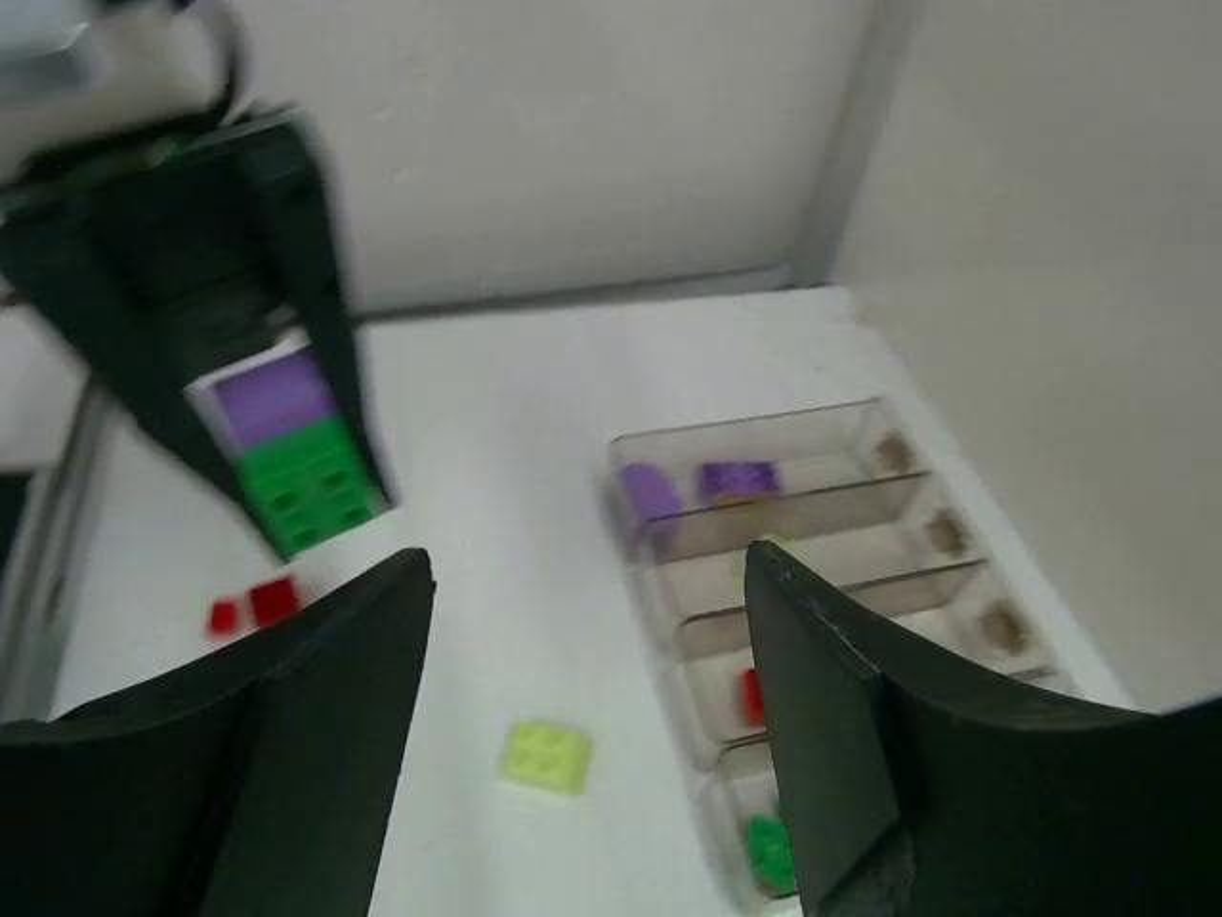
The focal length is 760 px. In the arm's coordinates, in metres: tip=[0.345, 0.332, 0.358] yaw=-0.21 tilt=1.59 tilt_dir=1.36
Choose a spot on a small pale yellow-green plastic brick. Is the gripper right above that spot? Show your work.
Small pale yellow-green plastic brick: pixel (548, 755)
Going straight down, the gripper lands at: (532, 914)
Error right in the image ≈ 0.004 m
Error up in the image ≈ 0.080 m
Image right, in the arm's axes = (cos(yaw), sin(yaw)) = (cos(-0.21), sin(-0.21)) = (0.978, -0.208)
Image up, in the arm's axes = (-sin(yaw), cos(yaw)) = (0.208, 0.978)
Move = error right × image right + error up × image up = 0.004 × (0.978, -0.208) + 0.080 × (0.208, 0.978) = (0.021, 0.077) m
New position = tip + move = (0.345, 0.332) + (0.021, 0.077) = (0.366, 0.409) m
Length of the move = √(0.021² + 0.077²) = 0.080 m
Lined up (within 0.02 m)? 0.080 ≥ 0.02, so no
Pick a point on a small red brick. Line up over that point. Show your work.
Small red brick: pixel (273, 600)
Going straight down, the gripper lands at: (532, 914)
Error right in the image ≈ -0.180 m
Error up in the image ≈ 0.174 m
Image right, in the arm's axes = (cos(yaw), sin(yaw)) = (cos(-0.21), sin(-0.21)) = (0.978, -0.208)
Image up, in the arm's axes = (-sin(yaw), cos(yaw)) = (0.208, 0.978)
Move = error right × image right + error up × image up = -0.180 × (0.978, -0.208) + 0.174 × (0.208, 0.978) = (-0.140, 0.208) m
New position = tip + move = (0.345, 0.332) + (-0.140, 0.208) = (0.205, 0.540) m
Length of the move = √((-0.140)² + 0.208²) = 0.251 m
Lined up before moving (within 0.02 m)? 0.251 ≥ 0.02, so no
